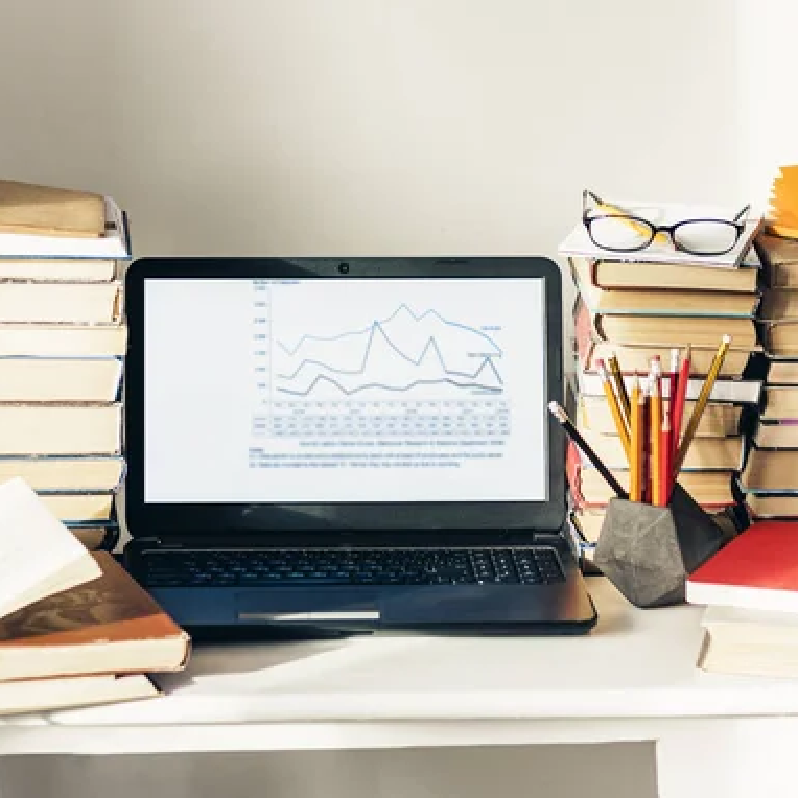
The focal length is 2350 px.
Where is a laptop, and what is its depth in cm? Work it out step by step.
Location: (349, 446)
Endpoints: (128, 404), (562, 483)
Size in pixels = √((562 − 128)² + (483 − 404)²) = 441 px
True size ≈ 39.8 cm
Distance from the camera = focal length × true size ÷ size in pixels = 2350 × 39.8 ÷ 441 = 212.1 cm
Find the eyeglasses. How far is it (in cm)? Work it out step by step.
Location: (646, 232)
Endpoints: (583, 222), (738, 237)
Size in pixels = √((738 − 583)² + (237 − 222)²) = 156 px
True size ≈ 13.6 cm
Distance from the camera = focal length × true size ÷ size in pixels = 2350 × 13.6 ÷ 156 = 204.9 cm
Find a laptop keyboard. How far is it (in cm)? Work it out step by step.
Location: (349, 569)
Endpoints: (145, 569), (558, 565)
Size in pixels = √((558 − 145)² + (569 − 565)²) = 413 px
True size ≈ 35.5 cm
Distance from the camera = focal length × true size ÷ size in pixels = 2350 × 35.5 ÷ 413 = 202.0 cm
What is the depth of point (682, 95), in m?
2.31
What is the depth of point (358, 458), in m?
2.12
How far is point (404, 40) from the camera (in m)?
2.29
